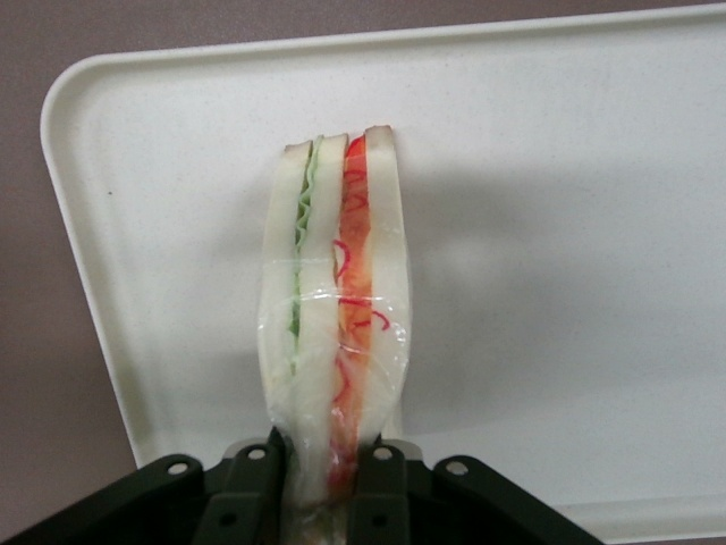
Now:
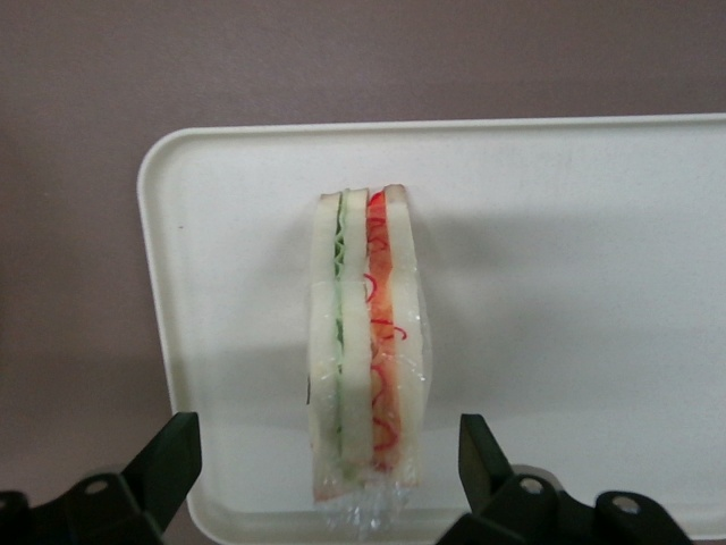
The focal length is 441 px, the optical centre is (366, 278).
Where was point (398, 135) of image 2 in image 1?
[382, 54]
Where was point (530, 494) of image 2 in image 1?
on the gripper
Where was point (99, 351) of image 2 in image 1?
[27, 354]
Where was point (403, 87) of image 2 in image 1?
out of view
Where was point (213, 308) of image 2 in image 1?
[162, 293]
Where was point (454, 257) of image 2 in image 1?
[461, 213]
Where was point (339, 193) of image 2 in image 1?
[309, 142]
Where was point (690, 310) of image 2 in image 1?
out of view
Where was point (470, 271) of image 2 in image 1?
[481, 231]
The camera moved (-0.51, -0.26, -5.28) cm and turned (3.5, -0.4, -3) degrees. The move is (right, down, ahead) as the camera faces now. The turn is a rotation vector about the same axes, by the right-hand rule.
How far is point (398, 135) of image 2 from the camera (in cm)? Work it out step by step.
Same point in image 1: (382, 54)
Lens distortion: small
Without the rotation = (382, 54) rotated by (-3.5, 0.4, 3) degrees = (395, 88)
Parallax in y = 88 - 135 = -47 px
Pixels from centre = 88 - 278 = -190 px
Depth = (focal length * move down - pixels from centre * move ahead) / parallax = (441 * (-0.26) - (-190) * (-5.28)) / (-47) = (-114.66 - 1003.2) / (-47) = -1117.86 / (-47) = 23.8 cm
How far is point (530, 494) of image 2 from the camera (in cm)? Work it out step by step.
Same point in image 1: it moves with the camera, so can't triangulate
Depth by eye ≈ 10.0 cm
